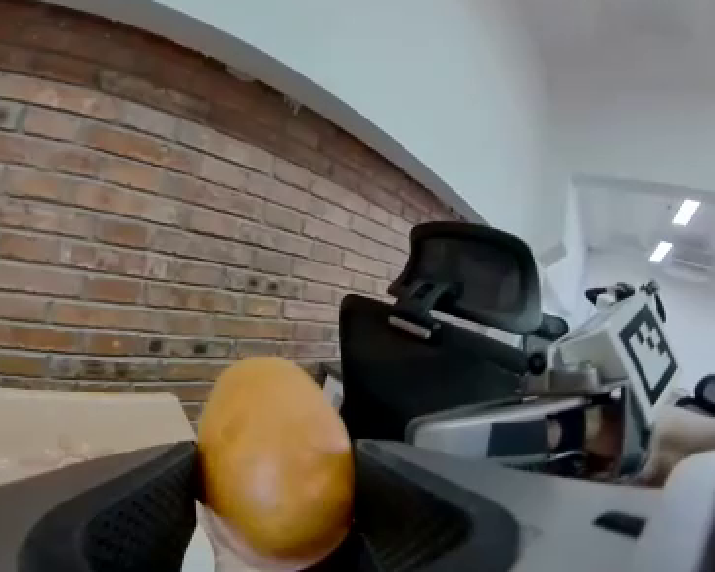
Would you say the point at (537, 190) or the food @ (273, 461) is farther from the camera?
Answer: point at (537, 190)
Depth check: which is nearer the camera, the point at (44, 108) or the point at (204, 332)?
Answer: point at (44, 108)
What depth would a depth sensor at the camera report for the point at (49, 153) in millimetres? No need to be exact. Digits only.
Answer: 331
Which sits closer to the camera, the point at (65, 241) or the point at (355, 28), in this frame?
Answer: point at (65, 241)
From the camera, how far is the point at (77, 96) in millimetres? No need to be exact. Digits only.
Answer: 344
